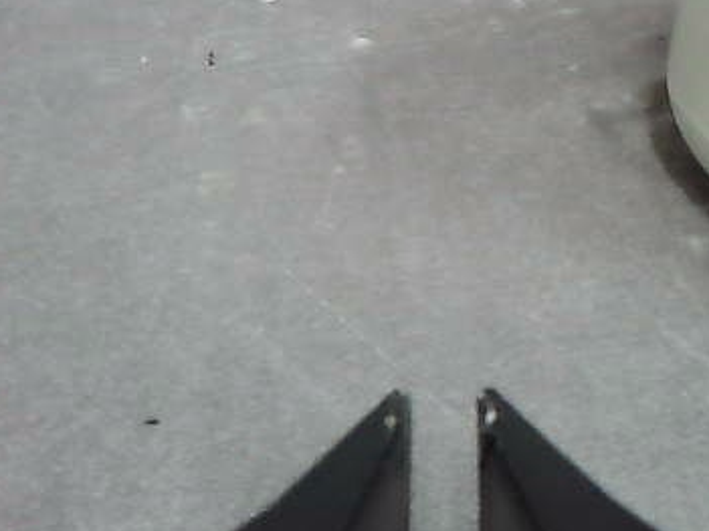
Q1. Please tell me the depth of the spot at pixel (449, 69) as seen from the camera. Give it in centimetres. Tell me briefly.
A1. The range from the camera to the spot at pixel (449, 69) is 44.8 cm.

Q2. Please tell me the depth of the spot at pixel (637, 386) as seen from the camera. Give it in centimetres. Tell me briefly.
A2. The range from the camera to the spot at pixel (637, 386) is 27.2 cm.

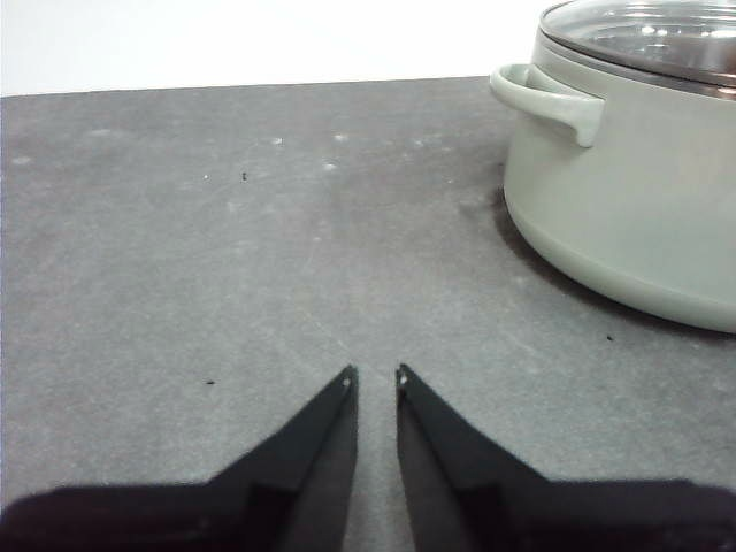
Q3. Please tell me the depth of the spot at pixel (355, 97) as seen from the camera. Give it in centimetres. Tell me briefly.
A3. The range from the camera to the spot at pixel (355, 97) is 65.1 cm.

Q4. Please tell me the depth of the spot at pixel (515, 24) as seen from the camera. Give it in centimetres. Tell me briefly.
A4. The range from the camera to the spot at pixel (515, 24) is 71.1 cm.

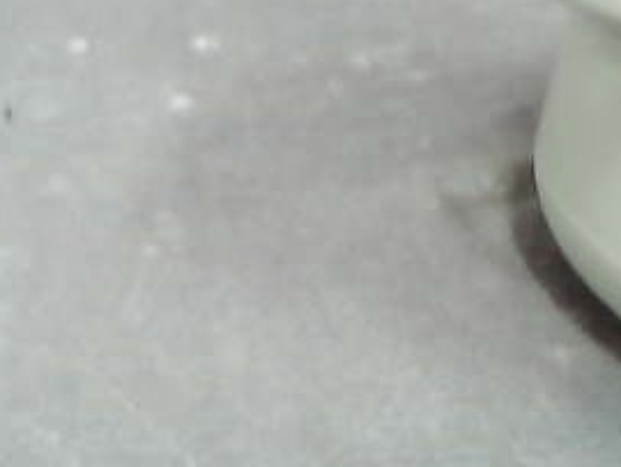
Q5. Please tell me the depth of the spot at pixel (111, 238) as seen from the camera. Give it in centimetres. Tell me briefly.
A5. The range from the camera to the spot at pixel (111, 238) is 37.7 cm.

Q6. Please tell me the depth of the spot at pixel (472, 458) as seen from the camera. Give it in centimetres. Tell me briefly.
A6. The range from the camera to the spot at pixel (472, 458) is 29.0 cm.

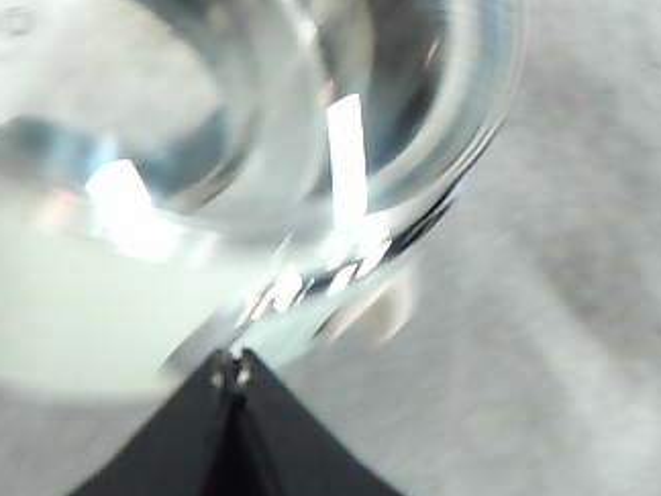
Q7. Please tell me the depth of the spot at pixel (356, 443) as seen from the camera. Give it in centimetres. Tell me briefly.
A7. The range from the camera to the spot at pixel (356, 443) is 38.1 cm.

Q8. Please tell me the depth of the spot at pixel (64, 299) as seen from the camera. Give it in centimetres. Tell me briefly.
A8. The range from the camera to the spot at pixel (64, 299) is 23.6 cm.

